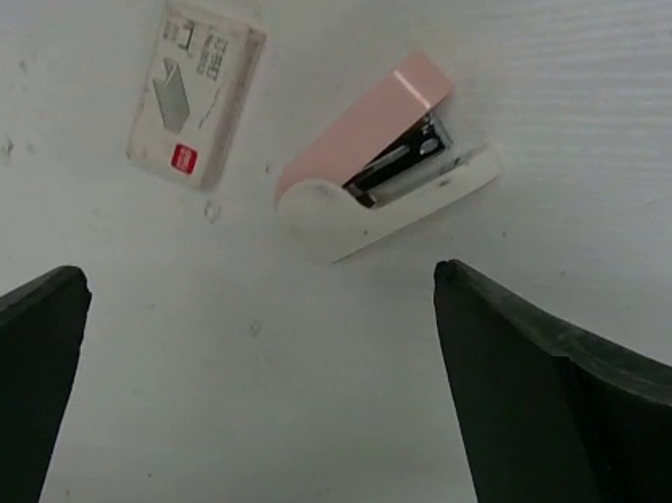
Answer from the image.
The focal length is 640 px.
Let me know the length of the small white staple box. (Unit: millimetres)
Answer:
Maybe 55 millimetres.
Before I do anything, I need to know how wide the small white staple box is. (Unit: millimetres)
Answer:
About 32 millimetres, judging by the image.
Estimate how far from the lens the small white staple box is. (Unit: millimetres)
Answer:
Its depth is about 202 millimetres.
